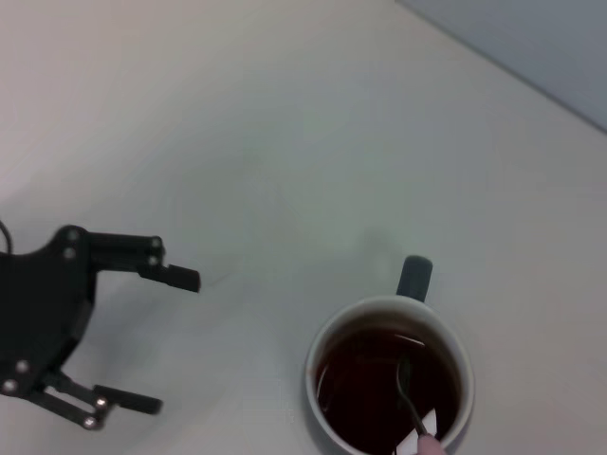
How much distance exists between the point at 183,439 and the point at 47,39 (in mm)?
363

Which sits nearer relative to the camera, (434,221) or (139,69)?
(434,221)

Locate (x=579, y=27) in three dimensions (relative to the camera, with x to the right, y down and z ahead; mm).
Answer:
(175, -131, 376)

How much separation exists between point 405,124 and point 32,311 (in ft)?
0.962

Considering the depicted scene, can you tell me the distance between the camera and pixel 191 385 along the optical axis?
360mm

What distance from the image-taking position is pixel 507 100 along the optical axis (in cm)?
43.4

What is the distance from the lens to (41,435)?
35.4 cm

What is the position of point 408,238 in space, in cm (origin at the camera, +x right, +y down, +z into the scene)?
(6.7, 0.7, 39.1)

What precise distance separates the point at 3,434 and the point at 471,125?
14.80 inches

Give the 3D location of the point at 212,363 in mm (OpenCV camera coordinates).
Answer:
(-61, 85, 364)

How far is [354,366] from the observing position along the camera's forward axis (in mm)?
319

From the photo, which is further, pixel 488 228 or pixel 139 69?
pixel 139 69

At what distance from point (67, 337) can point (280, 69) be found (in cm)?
30.3

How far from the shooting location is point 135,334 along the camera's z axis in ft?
1.238

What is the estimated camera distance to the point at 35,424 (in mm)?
357

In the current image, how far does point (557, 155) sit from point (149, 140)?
0.987 feet

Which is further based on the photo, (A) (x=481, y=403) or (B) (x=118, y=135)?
(B) (x=118, y=135)

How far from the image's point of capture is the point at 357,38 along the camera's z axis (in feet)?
1.555

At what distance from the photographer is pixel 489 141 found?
0.419 meters

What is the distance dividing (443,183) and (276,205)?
0.119m

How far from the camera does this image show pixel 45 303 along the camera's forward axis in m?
0.232
